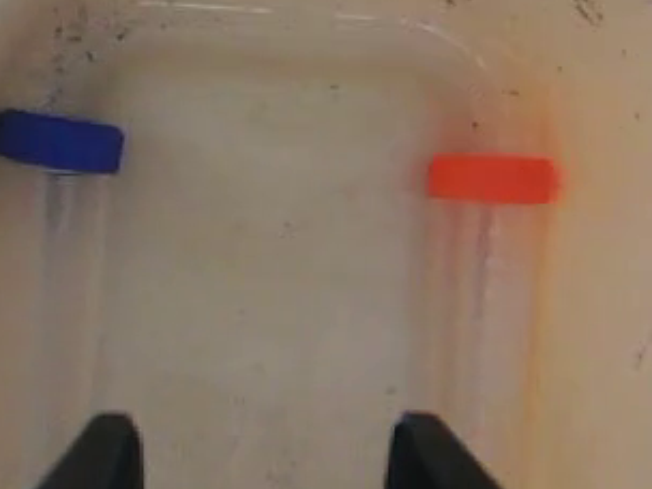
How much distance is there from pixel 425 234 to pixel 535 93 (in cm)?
5.1

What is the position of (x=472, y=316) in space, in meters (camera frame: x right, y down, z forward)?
(0.044, 0.021, 0.318)

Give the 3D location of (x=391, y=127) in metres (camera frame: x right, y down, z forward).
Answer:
(0.019, -0.034, 0.308)

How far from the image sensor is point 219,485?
12.20 inches

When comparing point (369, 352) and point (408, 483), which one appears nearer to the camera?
point (408, 483)

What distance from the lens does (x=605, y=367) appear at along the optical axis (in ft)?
0.924

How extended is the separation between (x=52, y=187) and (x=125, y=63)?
40 mm

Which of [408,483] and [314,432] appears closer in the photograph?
[408,483]

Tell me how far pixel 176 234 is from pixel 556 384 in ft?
0.383

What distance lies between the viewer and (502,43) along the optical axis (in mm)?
302

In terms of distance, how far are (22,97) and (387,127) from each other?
0.104m

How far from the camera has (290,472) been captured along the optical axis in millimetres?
314

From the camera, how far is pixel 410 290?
1.031ft

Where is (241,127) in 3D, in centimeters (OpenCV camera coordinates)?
(-2.4, -3.3, 30.0)

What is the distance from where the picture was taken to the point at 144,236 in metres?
0.298

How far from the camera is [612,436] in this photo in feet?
0.916

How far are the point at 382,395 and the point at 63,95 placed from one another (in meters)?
0.127

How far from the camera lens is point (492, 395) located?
0.320m

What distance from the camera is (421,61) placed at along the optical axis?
307 mm

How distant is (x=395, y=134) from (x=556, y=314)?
0.069m
